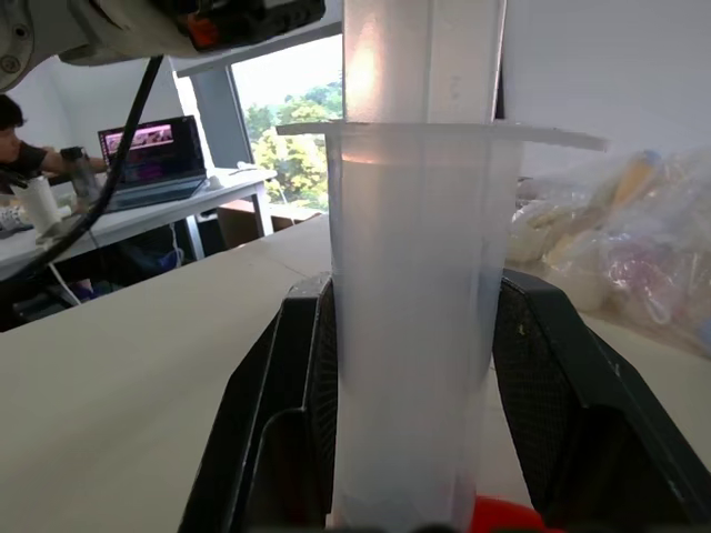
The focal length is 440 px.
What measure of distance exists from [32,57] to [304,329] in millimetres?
170

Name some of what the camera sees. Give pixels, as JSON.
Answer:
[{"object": "clear syringe", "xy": [417, 277]}]

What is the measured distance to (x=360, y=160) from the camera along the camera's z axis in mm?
77

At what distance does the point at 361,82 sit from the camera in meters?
0.078

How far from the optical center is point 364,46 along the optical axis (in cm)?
7.5

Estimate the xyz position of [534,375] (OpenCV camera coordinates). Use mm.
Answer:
(29, 17, 68)

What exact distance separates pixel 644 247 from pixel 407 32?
1.118 ft

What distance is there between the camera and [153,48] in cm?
15.0

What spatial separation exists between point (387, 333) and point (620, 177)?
42.0 centimetres

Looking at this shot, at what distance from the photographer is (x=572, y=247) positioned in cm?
35.1

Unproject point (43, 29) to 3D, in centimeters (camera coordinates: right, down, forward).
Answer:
(-11.3, -8.7, 16.0)

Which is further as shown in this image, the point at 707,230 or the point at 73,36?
the point at 707,230

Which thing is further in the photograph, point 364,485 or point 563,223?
point 563,223

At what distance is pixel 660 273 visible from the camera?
1.028 ft

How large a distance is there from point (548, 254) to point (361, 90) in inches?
13.59

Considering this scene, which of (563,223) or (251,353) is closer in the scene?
(251,353)

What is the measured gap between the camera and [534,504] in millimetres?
68

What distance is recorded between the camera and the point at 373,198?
0.078 m
